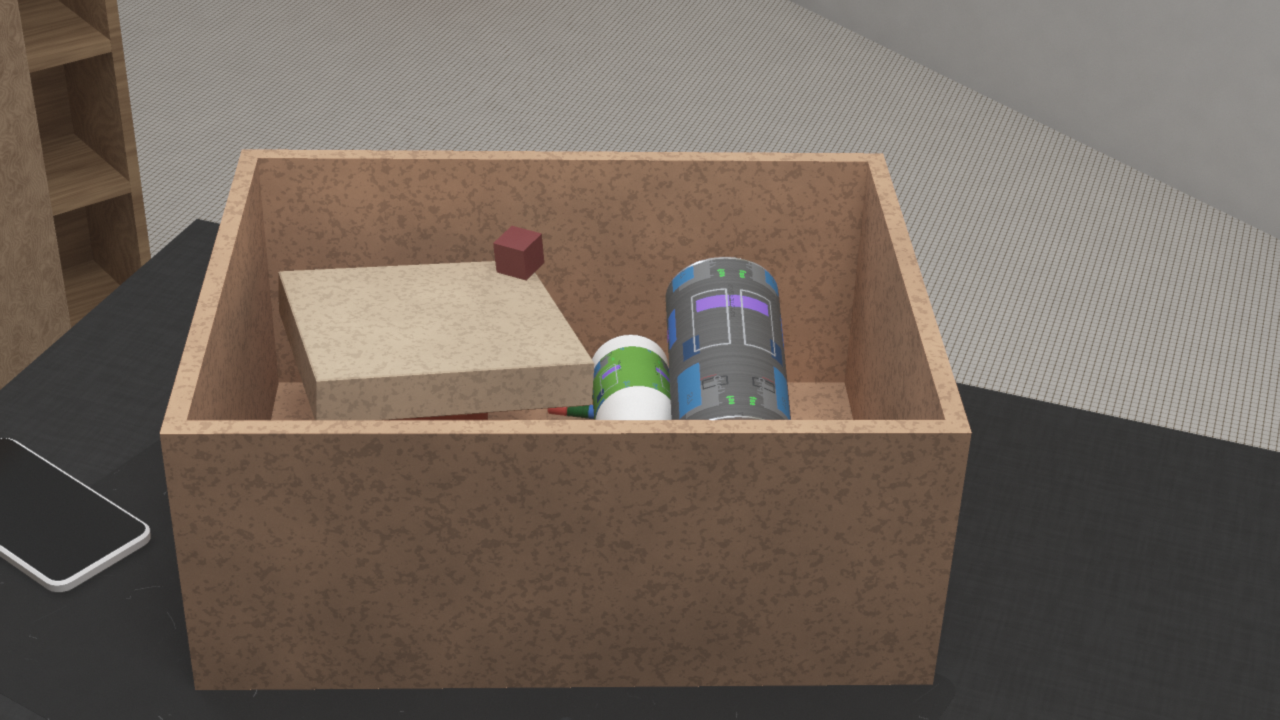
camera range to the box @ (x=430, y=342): 1.069 m
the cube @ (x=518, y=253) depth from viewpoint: 1.150 m
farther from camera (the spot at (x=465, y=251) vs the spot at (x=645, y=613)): The spot at (x=465, y=251)
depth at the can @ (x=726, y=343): 1.045 m
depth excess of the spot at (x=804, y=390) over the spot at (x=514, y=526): 0.301 m
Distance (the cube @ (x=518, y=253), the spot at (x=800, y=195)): 0.185 m
